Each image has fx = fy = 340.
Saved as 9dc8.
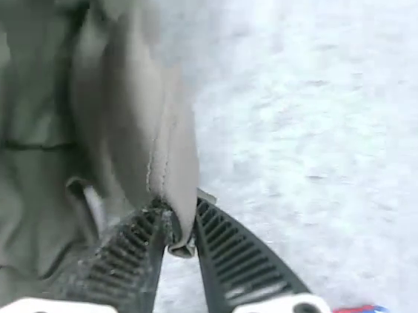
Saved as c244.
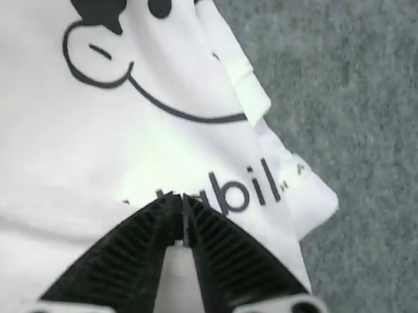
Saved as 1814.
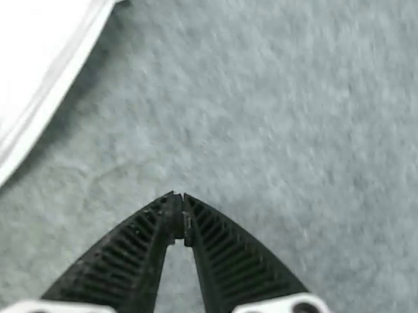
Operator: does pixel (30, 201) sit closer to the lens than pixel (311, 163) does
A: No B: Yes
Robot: B
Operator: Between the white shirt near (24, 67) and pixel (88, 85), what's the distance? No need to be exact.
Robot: 3 cm
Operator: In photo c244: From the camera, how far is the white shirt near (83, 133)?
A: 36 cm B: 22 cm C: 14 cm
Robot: C
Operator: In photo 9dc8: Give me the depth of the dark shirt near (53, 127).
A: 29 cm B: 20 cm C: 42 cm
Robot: B
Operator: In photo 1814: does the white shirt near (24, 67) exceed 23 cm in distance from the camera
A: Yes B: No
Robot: B
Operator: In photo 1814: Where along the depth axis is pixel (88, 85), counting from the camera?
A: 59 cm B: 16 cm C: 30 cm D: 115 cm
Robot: B
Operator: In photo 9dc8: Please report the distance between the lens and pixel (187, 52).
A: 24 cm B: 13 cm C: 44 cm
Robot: A
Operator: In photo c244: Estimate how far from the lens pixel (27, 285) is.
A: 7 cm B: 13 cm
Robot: B
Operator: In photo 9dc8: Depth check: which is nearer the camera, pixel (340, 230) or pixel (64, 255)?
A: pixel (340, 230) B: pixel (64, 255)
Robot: B
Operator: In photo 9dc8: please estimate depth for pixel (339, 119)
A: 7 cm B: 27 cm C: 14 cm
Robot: B
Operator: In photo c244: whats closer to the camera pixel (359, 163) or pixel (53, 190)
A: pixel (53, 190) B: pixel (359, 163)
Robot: A
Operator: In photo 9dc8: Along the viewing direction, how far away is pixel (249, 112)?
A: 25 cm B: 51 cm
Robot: A
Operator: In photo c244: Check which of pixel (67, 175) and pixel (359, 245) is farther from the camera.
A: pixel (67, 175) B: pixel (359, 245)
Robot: B
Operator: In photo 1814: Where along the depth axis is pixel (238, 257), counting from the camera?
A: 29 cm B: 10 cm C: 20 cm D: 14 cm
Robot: B
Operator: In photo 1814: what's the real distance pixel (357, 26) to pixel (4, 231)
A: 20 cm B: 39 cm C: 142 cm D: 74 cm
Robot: A
